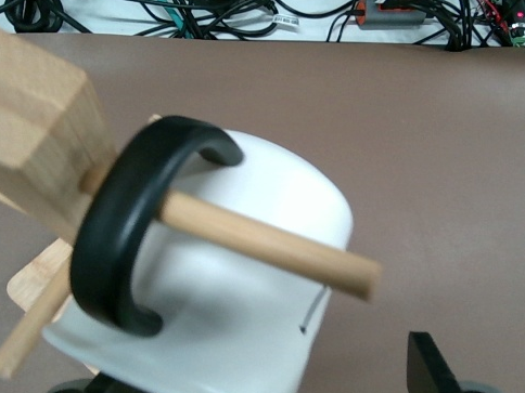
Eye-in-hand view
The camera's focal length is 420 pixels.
Q1. Do I correct left or right to get aligned with the cup near <209, 289>?
A1. left

Q2. How far does the camera sit from the cup near <209, 289>? Use millimetres.
A2. 118 millimetres

